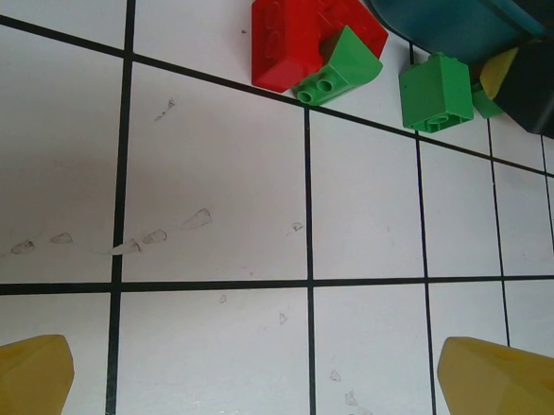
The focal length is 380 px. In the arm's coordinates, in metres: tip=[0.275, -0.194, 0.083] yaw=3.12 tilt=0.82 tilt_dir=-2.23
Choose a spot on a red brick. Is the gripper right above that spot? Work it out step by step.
Red brick: pixel (313, 32)
Spot straight below the gripper: (158, 325)
Offset right in the picture: about 0.058 m
Offset up in the picture: about 0.136 m
Picture right, in the arm's axes = (cos(yaw), sin(yaw)) = (cos(3.12), sin(3.12)) = (-1.000, 0.022)
Picture up, in the arm's axes = (-sin(yaw), cos(yaw)) = (-0.022, -1.000)
Move = offset right * picture right + offset up * picture up = 0.058 * (-1.000, 0.022) + 0.136 * (-0.022, -1.000) = (-0.061, -0.135) m
Goal = tip + move = (0.275, -0.194) + (-0.061, -0.135) = (0.214, -0.329) m
Length of the move = sqrt((-0.061)^2 + (-0.135)^2) = 0.148 m
Lined up (within 0.02 m)? 0.148 >= 0.02, so no
